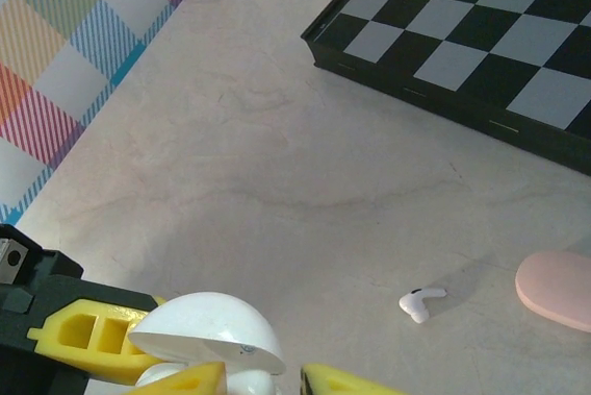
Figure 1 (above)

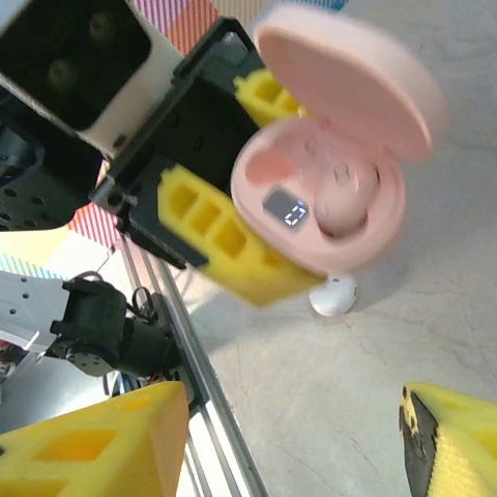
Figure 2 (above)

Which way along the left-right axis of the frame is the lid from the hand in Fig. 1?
left
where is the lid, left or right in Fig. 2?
right
